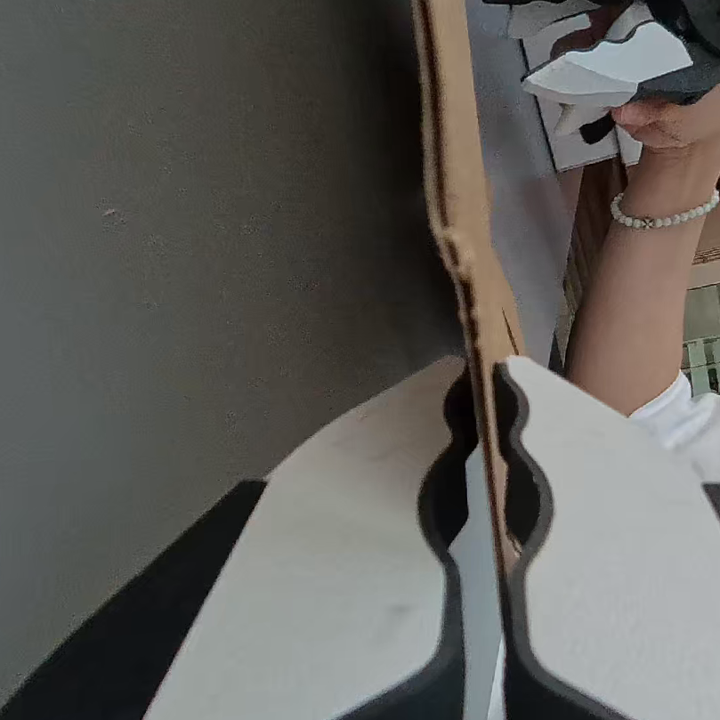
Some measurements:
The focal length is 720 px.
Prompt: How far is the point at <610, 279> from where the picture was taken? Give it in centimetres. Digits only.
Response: 50.4

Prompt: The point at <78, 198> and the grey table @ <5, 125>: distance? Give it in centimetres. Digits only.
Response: 1.5

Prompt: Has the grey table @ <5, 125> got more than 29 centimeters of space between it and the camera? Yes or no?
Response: no

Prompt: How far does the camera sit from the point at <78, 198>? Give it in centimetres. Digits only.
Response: 13.8

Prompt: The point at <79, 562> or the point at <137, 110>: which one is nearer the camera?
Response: point at <79, 562>

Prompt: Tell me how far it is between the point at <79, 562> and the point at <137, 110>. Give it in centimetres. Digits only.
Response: 8.8

